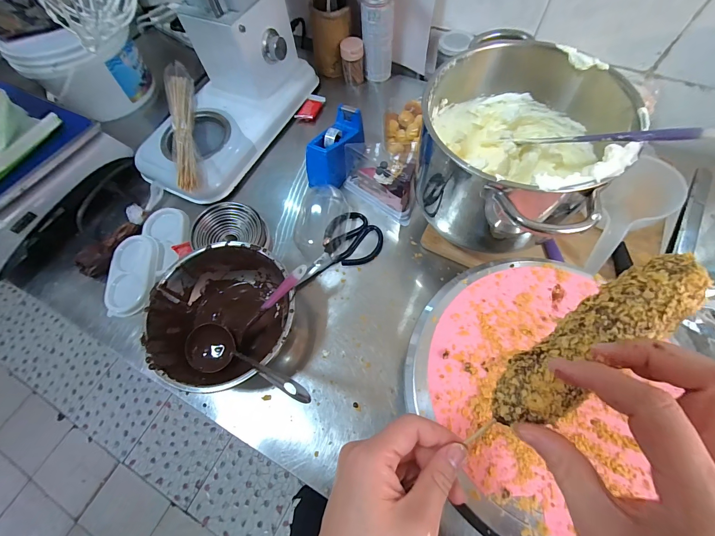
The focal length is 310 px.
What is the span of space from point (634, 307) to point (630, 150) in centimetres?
20.8

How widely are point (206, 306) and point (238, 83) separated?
0.46 meters

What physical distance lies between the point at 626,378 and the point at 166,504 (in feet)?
4.55

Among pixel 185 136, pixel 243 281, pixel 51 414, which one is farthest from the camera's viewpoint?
pixel 51 414

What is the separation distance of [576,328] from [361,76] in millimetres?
720

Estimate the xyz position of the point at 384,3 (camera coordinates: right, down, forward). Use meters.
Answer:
(0.052, -0.505, 0.592)

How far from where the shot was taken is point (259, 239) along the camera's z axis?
540mm

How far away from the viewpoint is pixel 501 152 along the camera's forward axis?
0.42 metres

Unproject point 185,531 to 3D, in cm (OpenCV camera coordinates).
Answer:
(-55.6, 84.9, 100.3)

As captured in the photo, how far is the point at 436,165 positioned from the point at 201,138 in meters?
0.49

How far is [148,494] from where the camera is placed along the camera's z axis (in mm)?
1050

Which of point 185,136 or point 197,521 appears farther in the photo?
point 197,521

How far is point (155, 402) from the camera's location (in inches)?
46.43

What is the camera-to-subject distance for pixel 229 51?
1.885ft

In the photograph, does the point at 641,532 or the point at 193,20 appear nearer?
the point at 641,532

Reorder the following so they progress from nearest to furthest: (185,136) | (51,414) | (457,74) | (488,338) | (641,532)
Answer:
(641,532) < (488,338) < (457,74) < (185,136) < (51,414)

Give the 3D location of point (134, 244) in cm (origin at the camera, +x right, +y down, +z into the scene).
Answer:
(-40.9, -4.3, 56.9)

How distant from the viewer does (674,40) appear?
48.4cm

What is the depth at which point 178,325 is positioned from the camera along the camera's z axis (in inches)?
18.63

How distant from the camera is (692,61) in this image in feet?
1.62

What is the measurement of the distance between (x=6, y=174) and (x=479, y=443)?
0.76m

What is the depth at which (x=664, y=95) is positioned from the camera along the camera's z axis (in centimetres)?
56.4
